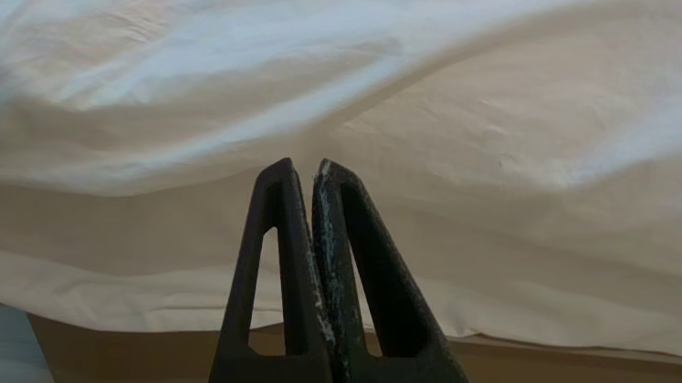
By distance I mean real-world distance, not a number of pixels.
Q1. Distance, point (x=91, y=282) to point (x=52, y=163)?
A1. 6.8 inches.

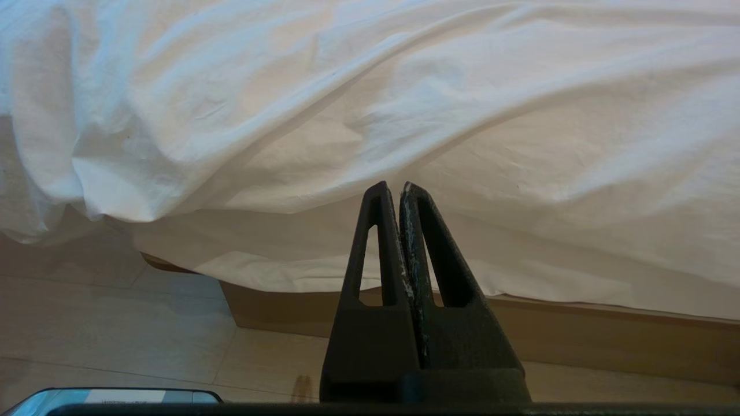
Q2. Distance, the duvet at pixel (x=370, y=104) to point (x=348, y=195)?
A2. 3.5 inches.

